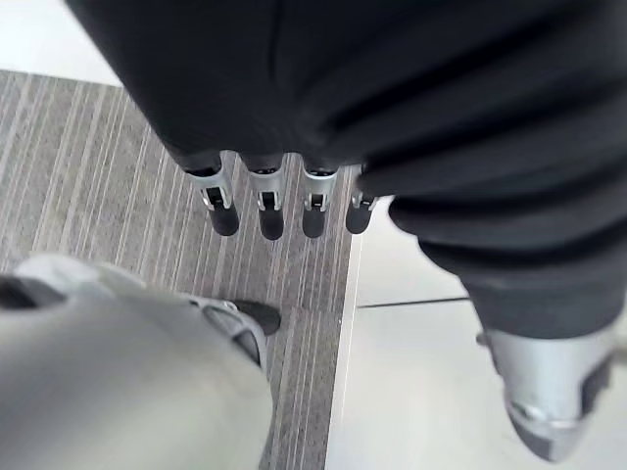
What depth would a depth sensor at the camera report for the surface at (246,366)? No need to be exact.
0.19 m
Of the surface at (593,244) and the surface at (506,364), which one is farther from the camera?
the surface at (506,364)
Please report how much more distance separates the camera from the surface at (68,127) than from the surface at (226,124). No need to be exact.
0.56 m
